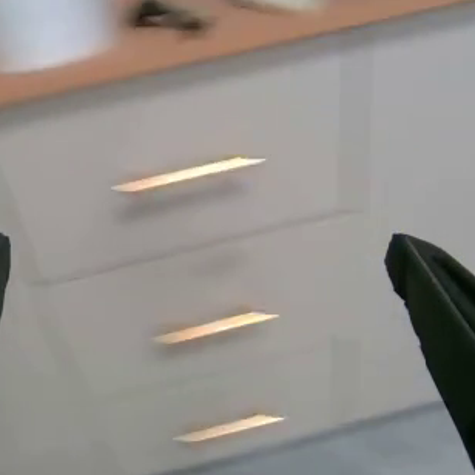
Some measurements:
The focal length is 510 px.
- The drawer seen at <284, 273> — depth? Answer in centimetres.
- 67.1 cm from the camera.
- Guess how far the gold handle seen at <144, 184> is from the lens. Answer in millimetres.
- Approximately 549 mm.
